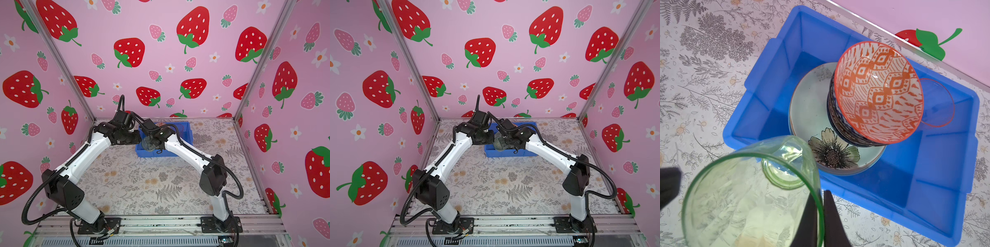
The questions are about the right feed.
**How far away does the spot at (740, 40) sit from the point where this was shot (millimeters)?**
Around 310 millimeters.

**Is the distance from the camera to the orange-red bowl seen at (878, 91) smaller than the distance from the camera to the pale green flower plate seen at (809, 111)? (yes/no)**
Yes.

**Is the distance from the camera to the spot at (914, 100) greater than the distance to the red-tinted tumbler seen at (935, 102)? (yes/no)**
No.

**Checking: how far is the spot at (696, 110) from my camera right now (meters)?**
Around 0.273 meters.

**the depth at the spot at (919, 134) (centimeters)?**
Around 33.0 centimeters.

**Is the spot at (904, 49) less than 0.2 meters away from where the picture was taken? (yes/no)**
No.

